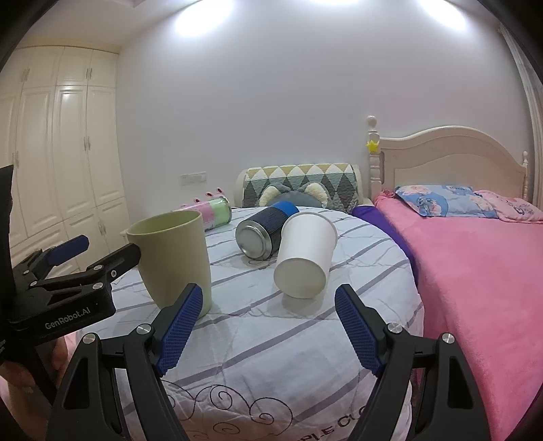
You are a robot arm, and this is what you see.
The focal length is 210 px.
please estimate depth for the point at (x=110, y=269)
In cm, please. About 11.2 centimetres
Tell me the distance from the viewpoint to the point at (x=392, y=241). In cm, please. About 31.3 centimetres
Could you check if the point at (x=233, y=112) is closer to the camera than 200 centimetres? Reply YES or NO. YES
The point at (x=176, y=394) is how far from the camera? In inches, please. About 4.3 inches
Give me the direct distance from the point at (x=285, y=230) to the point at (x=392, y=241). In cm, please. About 20.2 centimetres
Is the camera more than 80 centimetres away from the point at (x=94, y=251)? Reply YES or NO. YES
